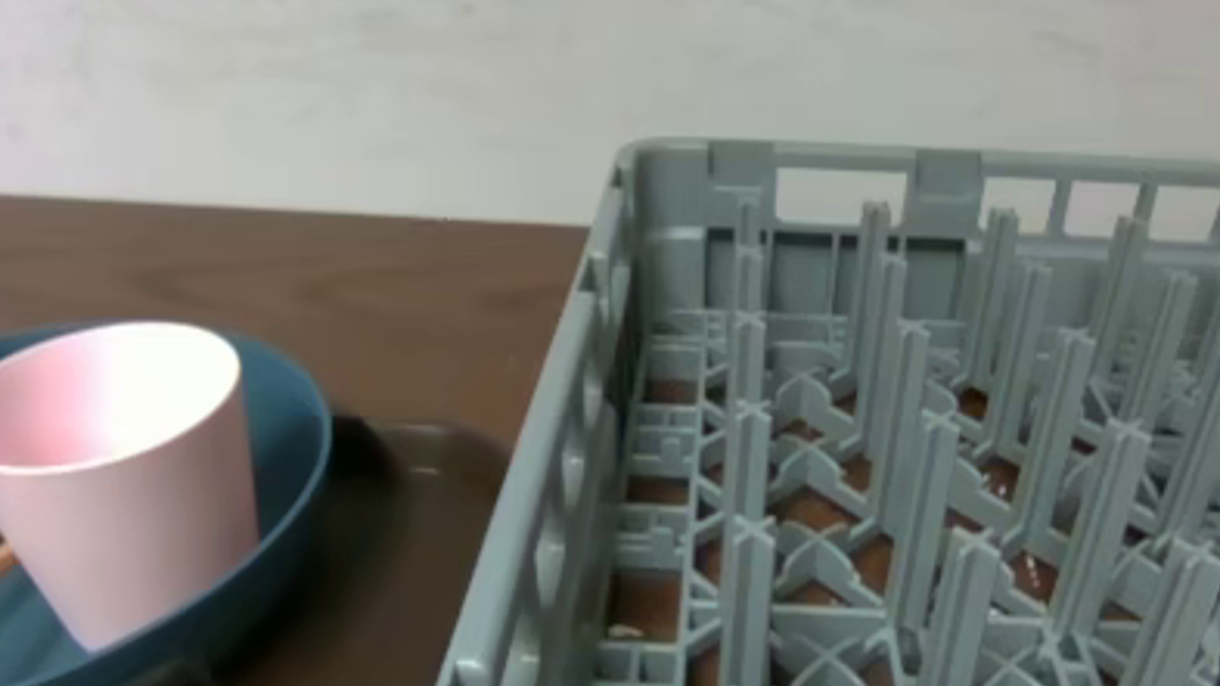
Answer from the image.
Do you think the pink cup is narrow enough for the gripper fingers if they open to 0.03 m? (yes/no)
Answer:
No.
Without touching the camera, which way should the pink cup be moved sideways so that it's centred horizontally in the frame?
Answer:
Right.
